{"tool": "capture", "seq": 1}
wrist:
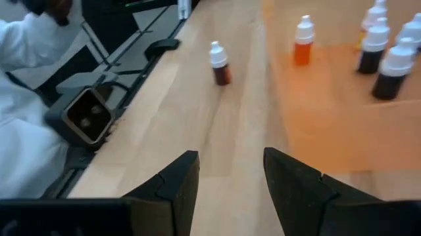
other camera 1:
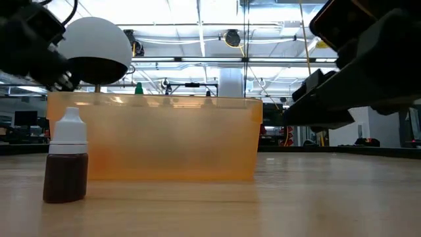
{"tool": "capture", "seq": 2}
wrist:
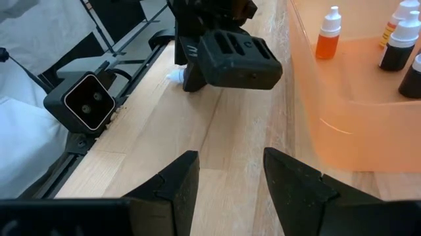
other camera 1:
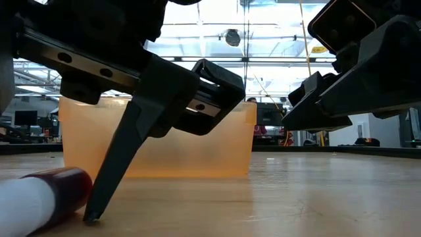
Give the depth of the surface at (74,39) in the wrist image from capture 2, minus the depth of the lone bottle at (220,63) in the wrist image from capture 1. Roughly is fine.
129 cm
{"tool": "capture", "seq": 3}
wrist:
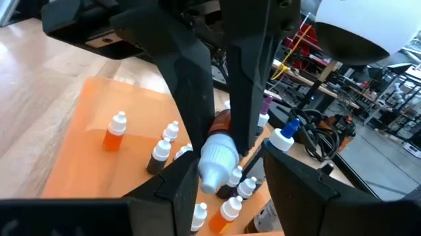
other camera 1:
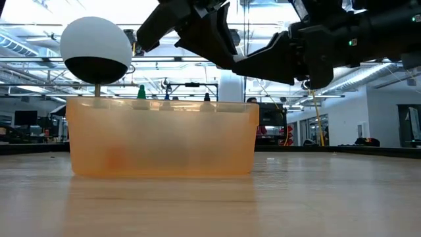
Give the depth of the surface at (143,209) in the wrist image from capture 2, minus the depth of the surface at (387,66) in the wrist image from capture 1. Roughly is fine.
-12 cm
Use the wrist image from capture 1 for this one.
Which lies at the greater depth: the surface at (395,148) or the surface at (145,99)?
the surface at (145,99)
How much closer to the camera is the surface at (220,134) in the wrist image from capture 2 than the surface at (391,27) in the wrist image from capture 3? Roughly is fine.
22 cm
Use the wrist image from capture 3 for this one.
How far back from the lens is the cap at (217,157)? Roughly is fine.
9 cm
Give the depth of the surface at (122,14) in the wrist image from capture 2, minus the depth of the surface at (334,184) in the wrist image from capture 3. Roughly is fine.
212 cm
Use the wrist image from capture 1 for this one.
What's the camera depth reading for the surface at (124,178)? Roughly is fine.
18 cm
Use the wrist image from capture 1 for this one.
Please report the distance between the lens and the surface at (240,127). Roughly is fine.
19 cm
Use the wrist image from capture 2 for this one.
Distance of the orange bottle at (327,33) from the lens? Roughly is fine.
20 cm
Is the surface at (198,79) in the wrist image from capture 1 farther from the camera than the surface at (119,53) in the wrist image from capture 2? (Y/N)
N
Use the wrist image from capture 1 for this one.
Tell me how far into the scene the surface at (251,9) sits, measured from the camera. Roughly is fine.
39 cm
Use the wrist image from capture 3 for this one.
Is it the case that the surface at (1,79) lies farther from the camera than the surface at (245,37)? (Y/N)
Y
